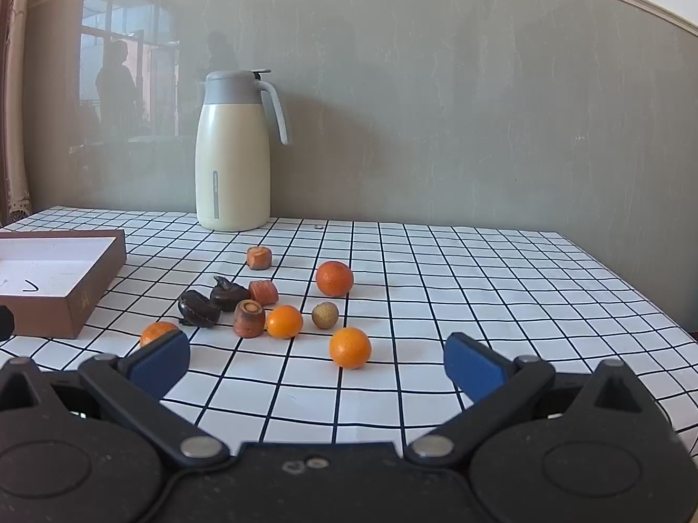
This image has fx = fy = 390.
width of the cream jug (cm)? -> 13.0 cm
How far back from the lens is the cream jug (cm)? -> 62.5 cm
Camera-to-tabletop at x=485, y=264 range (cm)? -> 55.3 cm
